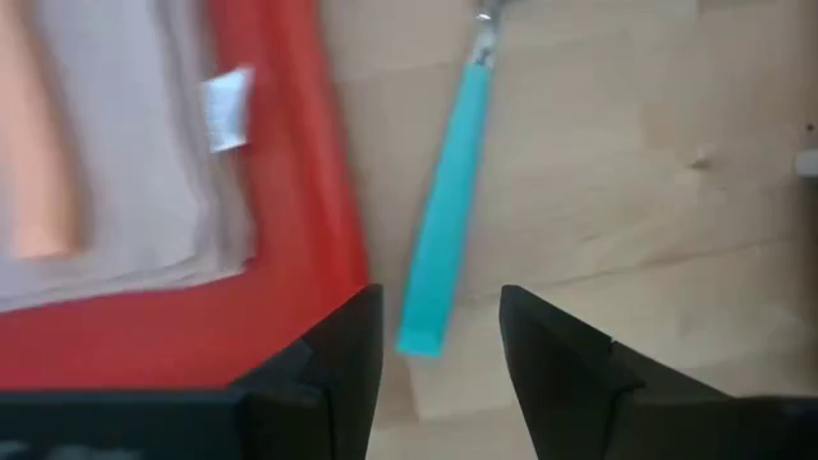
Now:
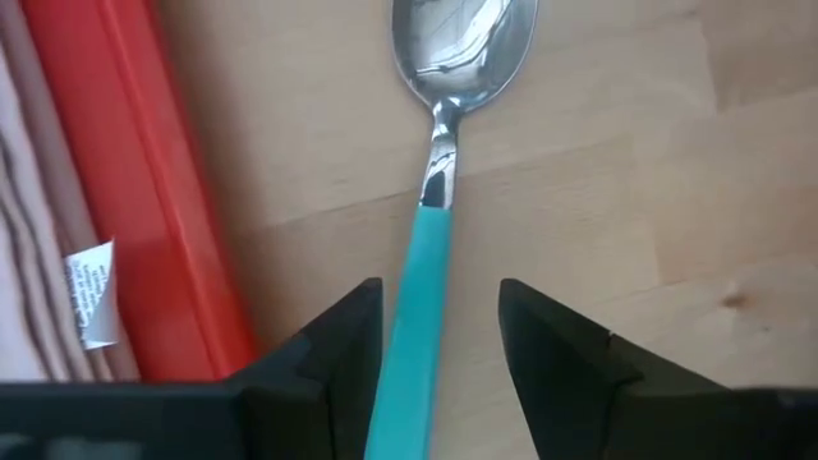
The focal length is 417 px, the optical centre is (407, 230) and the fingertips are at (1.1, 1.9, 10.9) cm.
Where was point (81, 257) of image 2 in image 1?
[213, 82]
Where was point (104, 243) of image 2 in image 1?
[233, 69]
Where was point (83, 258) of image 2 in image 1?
[215, 83]
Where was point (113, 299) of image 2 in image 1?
[236, 114]
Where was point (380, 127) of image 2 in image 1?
[440, 10]
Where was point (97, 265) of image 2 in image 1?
[228, 86]
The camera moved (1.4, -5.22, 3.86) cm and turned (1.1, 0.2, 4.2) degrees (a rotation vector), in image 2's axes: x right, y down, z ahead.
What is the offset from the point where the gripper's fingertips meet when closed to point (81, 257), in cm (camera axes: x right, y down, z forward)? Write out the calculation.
In image 1: (213, 82)
Lens distortion: small
Corrected for the turn = (213, 82) rotated by (-1.1, -0.2, -4.2) degrees = (202, 105)
Shift in y = 105 − 257 = -152 px
Pixels from centre = 105 − 230 = -125 px
Depth = (focal length × move down − pixels from centre × move ahead) / shift = (417 × (-5.22) − (-125) × 3.86) / (-152) = (-2176.74 − (-482.5)) / (-152) = -1694.24 / (-152) = 11.1 cm
Right of the camera = (x − centre x) × depth / focal length = (81 − 407) × 11.1 / 417 = -8.7 cm
Down from the camera = (y − centre y) × depth / focal length = (257 − 230) × 11.1 / 417 = 0.7 cm
Offset = (right, down, depth) − fingertips = (-8.7, 0.7, 11.1) − (1.1, 1.9, 10.9) = (-9.8, -1.2, 0.2) cm
Between the fingers? no
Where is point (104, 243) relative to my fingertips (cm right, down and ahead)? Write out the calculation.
In image 1: (233, 69)
Lens distortion: small
Corrected for the turn = (233, 69) rotated by (-1.1, -0.2, -4.2) degrees = (222, 91)
Shift in y = 91 − 243 = -152 px
Pixels from centre = 91 − 230 = -139 px
Depth = (focal length × move down − pixels from centre × move ahead) / shift = (417 × (-5.22) − (-139) × 3.86) / (-152) = (-2176.74 − (-536.54)) / (-152) = -1640.2 / (-152) = 10.8 cm
Right of the camera ≈ -8.0 cm
Down from the camera ≈ 0.4 cm
Offset = (right, down, depth) − fingertips = (-8.0, 0.4, 10.8) − (1.1, 1.9, 10.9) = (-9.1, -1.5, -0.1) cm
Between the fingers? no
